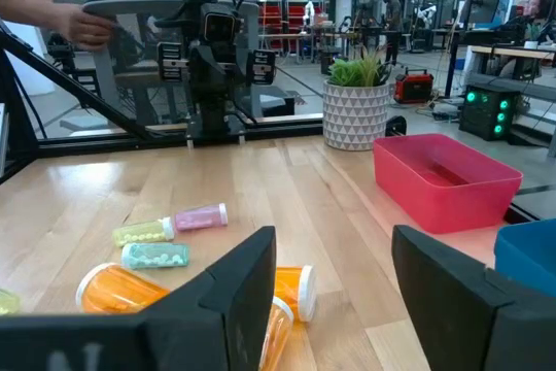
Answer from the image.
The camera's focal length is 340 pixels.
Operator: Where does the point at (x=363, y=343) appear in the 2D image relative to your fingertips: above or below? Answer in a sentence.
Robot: In the 2D image, the point at (x=363, y=343) is below the fingertips.
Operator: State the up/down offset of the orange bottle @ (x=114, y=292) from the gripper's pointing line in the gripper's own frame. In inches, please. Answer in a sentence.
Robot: From the hand camera's perspective, the orange bottle @ (x=114, y=292) is offset from the gripper centerline by 4.8 in down.
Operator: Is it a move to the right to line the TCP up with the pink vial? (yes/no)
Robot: no
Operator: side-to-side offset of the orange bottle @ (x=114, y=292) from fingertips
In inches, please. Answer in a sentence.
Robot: The TCP must translate sideways to align with the orange bottle @ (x=114, y=292), by 6.7 in to the left.
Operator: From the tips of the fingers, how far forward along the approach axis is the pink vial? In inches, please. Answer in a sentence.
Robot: Along the tool axis, the pink vial sits beyond the tool tip by 10.8 in.
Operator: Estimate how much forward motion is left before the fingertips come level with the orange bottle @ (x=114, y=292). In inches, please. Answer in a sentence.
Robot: The forward offset of the orange bottle @ (x=114, y=292) from the gripper's fingertips along the gripper's axis is 5.0 in.
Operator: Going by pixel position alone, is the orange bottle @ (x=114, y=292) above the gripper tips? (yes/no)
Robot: No.
